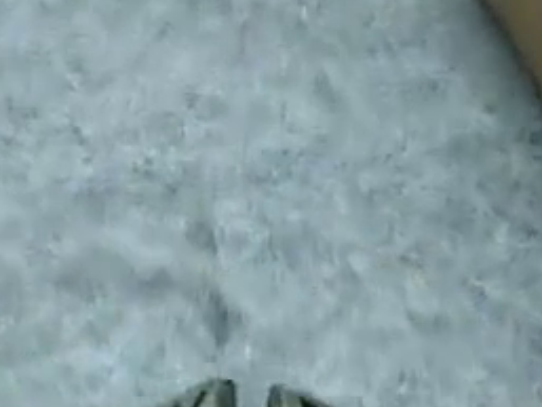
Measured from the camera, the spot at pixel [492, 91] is 267 mm away.
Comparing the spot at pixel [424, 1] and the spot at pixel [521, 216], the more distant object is the spot at pixel [424, 1].
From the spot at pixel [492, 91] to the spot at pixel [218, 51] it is 79 mm.
